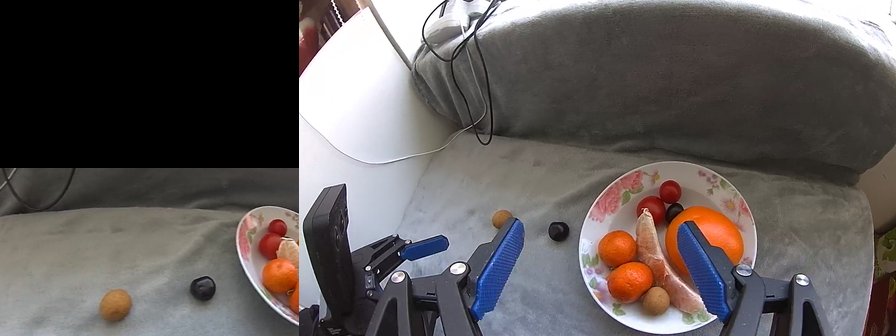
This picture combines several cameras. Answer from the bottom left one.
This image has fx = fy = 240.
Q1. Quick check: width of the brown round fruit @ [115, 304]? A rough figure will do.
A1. Approximately 31 millimeters.

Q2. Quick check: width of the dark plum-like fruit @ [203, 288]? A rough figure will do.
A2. Approximately 26 millimeters.

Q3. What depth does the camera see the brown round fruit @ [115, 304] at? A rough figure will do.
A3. Approximately 197 millimeters.

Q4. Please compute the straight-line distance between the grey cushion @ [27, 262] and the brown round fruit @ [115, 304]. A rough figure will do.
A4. Approximately 119 millimeters.

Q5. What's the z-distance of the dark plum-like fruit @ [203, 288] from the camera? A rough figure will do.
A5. Approximately 229 millimeters.

